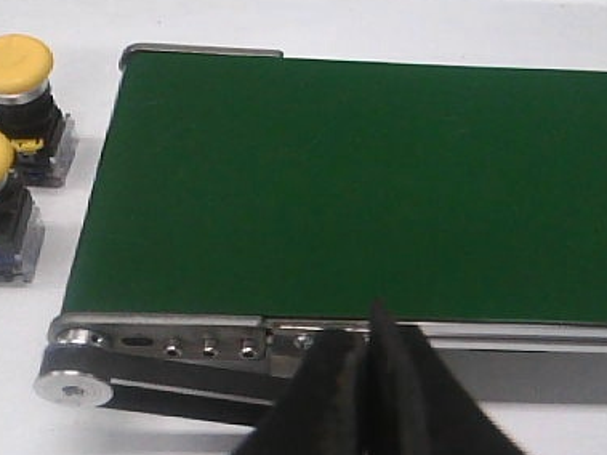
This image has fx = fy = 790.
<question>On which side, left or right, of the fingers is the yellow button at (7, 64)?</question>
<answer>left</answer>
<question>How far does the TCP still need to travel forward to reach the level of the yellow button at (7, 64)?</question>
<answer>279 mm</answer>
